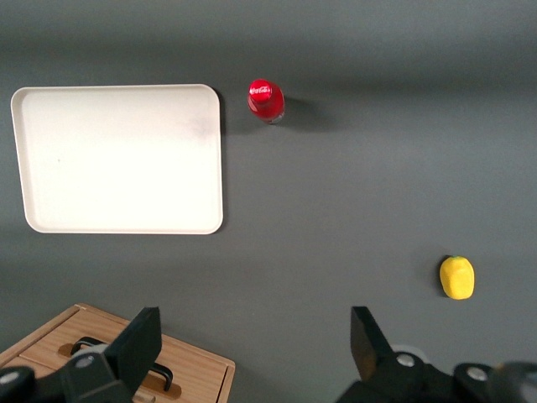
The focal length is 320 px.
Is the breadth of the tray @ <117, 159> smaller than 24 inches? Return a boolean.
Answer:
true
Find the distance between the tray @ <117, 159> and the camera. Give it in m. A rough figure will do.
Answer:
Estimated at 0.59 metres.
